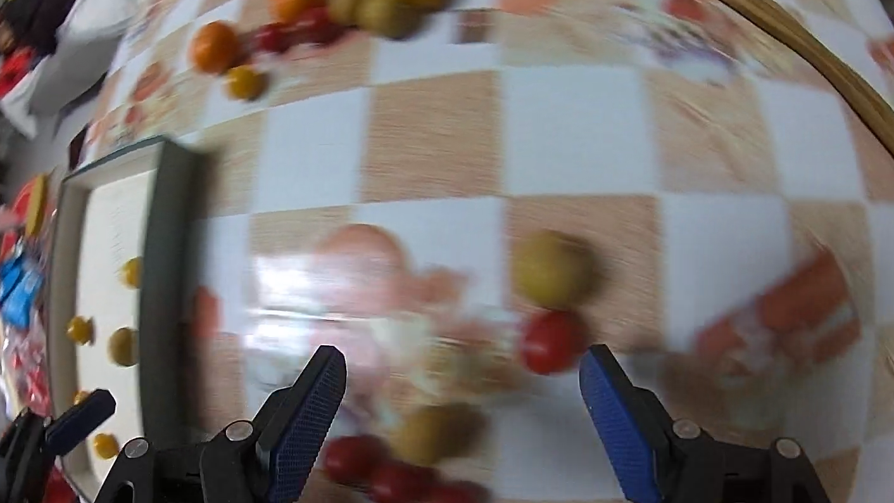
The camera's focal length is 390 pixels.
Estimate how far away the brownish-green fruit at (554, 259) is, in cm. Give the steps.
Actual size ≈ 2.7 cm
Opposite edges: (554, 231), (554, 309)
Size in the image = 309 − 231 = 78 px
Distance = focal length × actual size ÷ size in the image = 390 × 2.7 ÷ 78 = 13.5 cm
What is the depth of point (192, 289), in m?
0.188
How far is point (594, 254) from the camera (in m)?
0.146
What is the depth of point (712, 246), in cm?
13.6
